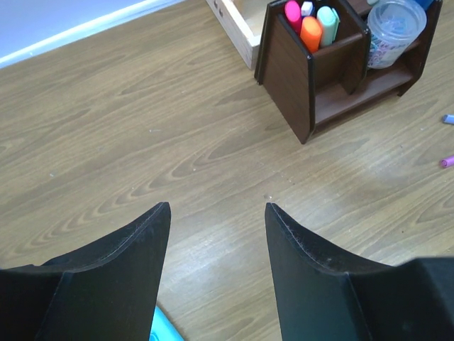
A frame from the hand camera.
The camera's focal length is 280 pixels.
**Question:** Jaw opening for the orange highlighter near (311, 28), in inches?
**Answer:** 0.9 inches

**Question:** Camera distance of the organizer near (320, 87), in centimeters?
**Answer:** 38.1 centimeters

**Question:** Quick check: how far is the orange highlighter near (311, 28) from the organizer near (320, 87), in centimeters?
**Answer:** 10.8 centimeters

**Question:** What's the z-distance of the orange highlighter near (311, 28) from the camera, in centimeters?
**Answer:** 28.6 centimeters

